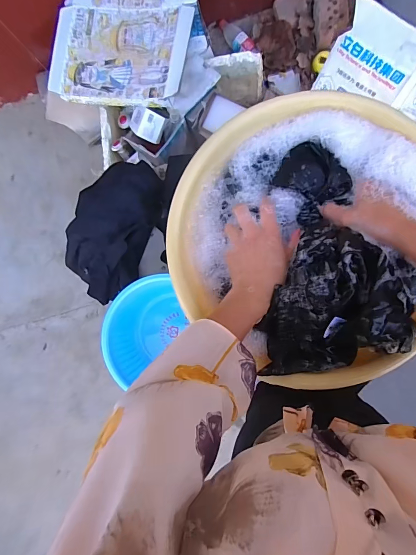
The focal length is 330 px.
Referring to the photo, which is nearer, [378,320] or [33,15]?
[378,320]

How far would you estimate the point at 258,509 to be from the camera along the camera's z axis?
193mm

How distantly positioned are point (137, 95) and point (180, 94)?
14.2cm

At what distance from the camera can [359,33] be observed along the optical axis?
665 mm

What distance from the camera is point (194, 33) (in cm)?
115.0

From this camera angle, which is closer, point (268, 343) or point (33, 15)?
point (268, 343)

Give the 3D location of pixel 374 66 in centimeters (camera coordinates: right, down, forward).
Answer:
(33.3, -41.9, 67.8)

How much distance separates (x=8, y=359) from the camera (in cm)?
148.0

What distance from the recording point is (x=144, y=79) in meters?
1.108

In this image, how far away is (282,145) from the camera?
461 millimetres

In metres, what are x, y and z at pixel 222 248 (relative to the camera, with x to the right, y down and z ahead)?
(0.022, -0.042, 0.493)

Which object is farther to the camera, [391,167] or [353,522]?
[391,167]

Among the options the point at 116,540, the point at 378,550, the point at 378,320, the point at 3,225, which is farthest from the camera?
the point at 3,225

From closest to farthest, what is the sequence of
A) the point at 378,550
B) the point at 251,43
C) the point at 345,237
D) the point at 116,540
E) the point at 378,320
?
the point at 116,540
the point at 378,550
the point at 378,320
the point at 345,237
the point at 251,43

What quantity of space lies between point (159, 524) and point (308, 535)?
0.083 m

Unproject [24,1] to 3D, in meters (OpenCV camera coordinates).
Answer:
(-0.799, -1.198, 1.542)

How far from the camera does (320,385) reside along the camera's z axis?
0.431m

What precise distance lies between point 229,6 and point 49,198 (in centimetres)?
111.3

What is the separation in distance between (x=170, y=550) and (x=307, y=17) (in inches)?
68.13

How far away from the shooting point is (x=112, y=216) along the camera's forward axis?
941 mm

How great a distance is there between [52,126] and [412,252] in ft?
5.356

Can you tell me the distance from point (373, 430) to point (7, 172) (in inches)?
69.60

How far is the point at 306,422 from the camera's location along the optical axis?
474 mm
